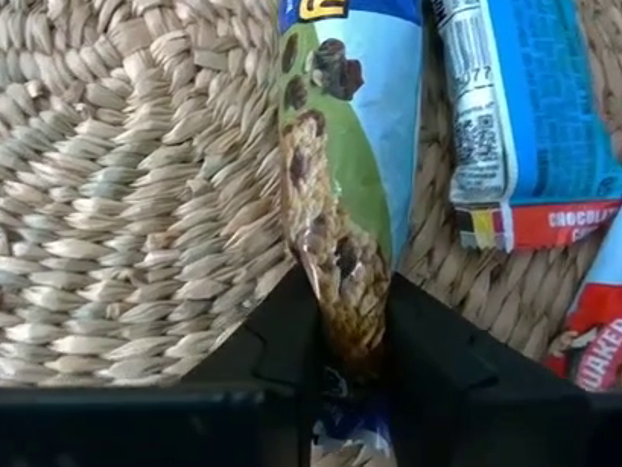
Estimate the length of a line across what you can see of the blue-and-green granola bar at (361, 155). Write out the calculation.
Physical size ≈ 2.7 cm
Edge pixels: (285, 155), (417, 155)
Size in pixels = 417 - 285 = 132 px
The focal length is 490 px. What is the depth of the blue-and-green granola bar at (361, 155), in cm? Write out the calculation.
Distance from the camera = focal length · physical size / size in pixels = 490 · 2.7 / 132 = 10.0 cm
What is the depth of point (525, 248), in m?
0.115
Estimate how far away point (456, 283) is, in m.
0.114
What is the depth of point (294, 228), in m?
0.094
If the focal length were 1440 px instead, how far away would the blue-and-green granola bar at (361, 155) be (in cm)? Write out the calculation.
Distance from the camera = focal length · physical size / size in pixels = 1440 · 2.7 / 132 = 29.5 cm
